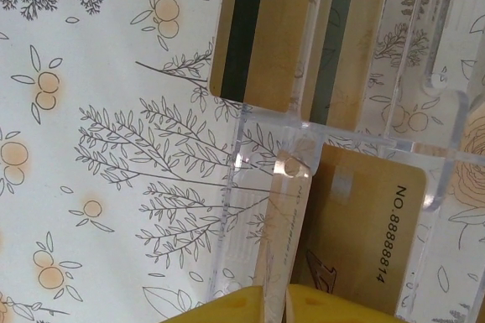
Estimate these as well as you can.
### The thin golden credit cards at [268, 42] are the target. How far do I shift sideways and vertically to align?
left: 0.1 in; up: 2.6 in

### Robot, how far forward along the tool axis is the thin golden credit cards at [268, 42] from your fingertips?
1.8 in

